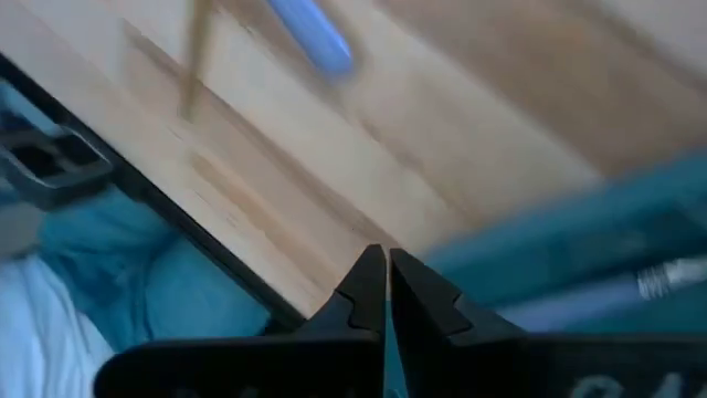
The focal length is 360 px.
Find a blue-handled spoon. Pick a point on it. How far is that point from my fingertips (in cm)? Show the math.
Where the fingertips would meet: pixel (394, 260), depth ≈ 10.9 cm
Blue-handled spoon: pixel (663, 275), depth ≈ 14.4 cm
Forward = object depth - fingertip depth = 14.4 - 10.9 = 3.5 cm
Right of the fingertips ≈ 11.3 cm
Down from the fingertips ≈ 1.3 cm
Straight-line distance = √(forward² + right² + down²) = √(3.5² + 11.3² + 1.3²) = 11.9 cm
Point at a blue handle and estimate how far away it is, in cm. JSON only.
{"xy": [312, 32], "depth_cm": 15.5}
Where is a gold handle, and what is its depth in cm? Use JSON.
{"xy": [199, 54], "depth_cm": 20.0}
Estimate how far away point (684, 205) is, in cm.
13.2
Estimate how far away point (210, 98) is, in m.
0.208
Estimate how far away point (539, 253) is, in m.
0.161
